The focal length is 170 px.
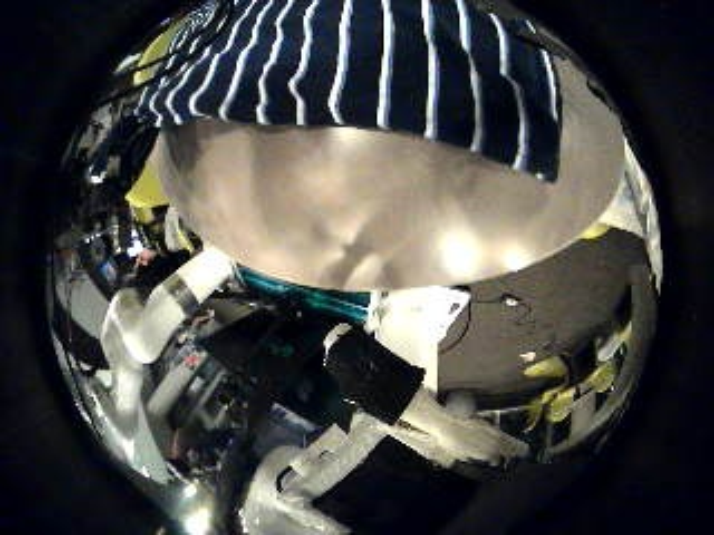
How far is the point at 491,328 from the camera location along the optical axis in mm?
1058

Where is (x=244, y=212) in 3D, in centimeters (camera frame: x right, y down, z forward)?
(-12.8, -6.1, 17.5)

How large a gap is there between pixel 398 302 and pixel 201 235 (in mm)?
367

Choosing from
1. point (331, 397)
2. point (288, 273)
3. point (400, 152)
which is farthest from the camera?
point (331, 397)

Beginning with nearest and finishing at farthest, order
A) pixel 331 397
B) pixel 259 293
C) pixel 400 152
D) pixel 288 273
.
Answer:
pixel 400 152 → pixel 288 273 → pixel 331 397 → pixel 259 293

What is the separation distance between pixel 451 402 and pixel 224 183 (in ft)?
9.989

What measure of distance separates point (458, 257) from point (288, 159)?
164 millimetres

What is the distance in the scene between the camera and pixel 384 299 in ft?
0.845

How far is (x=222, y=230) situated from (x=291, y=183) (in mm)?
162

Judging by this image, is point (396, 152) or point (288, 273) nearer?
point (396, 152)

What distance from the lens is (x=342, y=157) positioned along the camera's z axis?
0.111 meters

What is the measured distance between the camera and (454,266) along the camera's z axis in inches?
5.12

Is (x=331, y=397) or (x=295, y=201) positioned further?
(x=331, y=397)

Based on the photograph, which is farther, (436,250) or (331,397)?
(331,397)

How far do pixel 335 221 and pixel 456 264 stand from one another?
11.0cm

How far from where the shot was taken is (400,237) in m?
0.133

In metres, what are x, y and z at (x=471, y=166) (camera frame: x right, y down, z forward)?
(0.079, -0.064, 0.085)

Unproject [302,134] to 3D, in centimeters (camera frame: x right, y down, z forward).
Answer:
(-3.8, -10.1, 10.8)

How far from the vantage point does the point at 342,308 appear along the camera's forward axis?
1.050 ft

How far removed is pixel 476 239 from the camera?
0.364 ft

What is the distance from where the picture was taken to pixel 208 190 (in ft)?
0.573

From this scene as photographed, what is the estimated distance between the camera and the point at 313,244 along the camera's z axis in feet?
0.550

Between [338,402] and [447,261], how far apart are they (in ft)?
0.955
